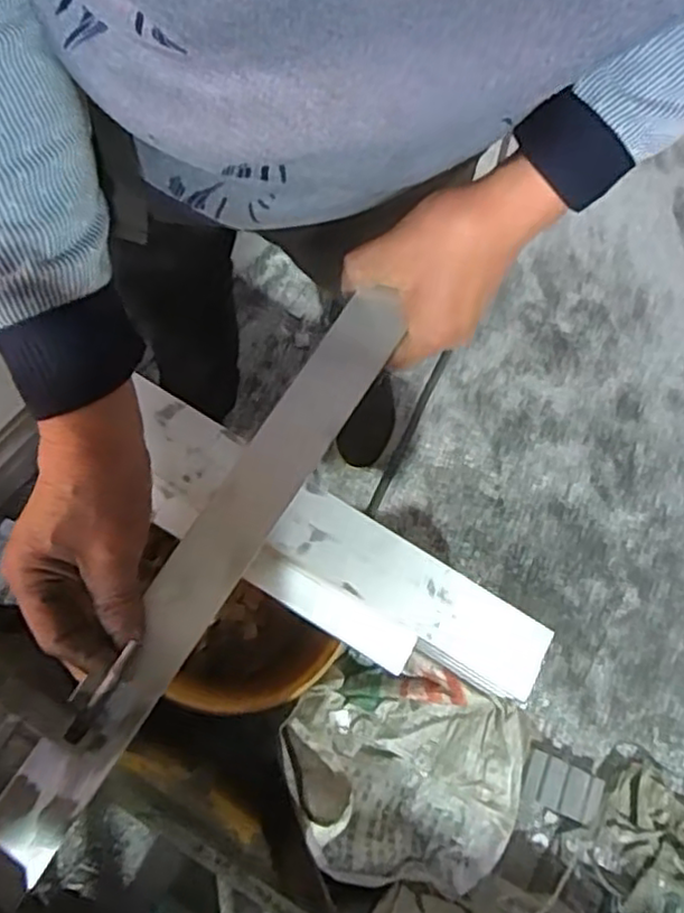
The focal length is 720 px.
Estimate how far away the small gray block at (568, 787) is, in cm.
116.8
